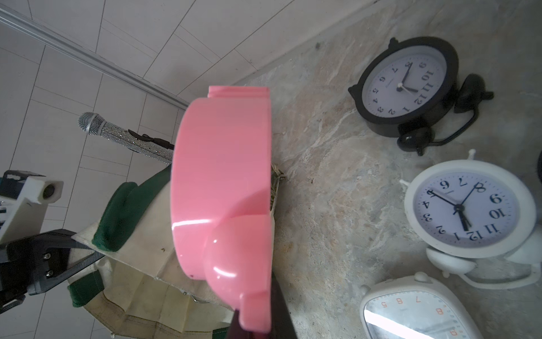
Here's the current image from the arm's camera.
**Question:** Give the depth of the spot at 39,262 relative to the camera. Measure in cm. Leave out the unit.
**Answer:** 24

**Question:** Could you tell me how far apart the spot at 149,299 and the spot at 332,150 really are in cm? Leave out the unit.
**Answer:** 41

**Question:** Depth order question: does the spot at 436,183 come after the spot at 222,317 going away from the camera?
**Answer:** no

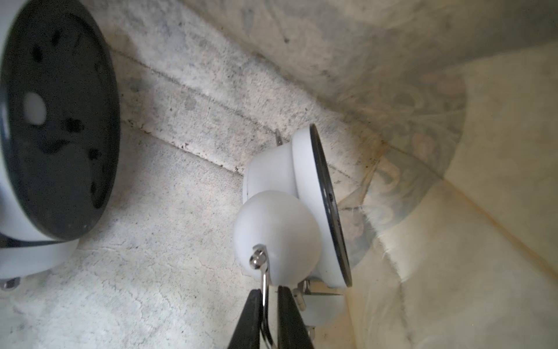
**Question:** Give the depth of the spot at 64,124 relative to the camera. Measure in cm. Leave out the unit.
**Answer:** 10

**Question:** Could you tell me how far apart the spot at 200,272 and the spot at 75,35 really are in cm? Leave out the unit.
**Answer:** 17

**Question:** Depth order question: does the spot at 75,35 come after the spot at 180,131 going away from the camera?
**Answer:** no

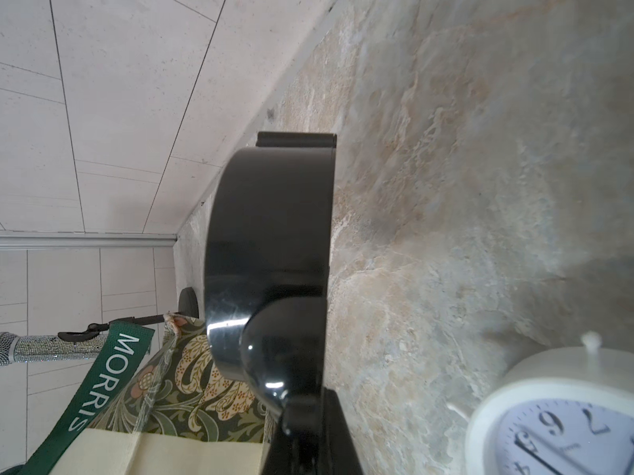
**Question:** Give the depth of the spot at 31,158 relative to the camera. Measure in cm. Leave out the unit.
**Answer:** 40

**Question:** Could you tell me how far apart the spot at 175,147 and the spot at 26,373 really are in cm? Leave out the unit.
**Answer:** 62

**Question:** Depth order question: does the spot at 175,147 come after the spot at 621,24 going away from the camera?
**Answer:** yes

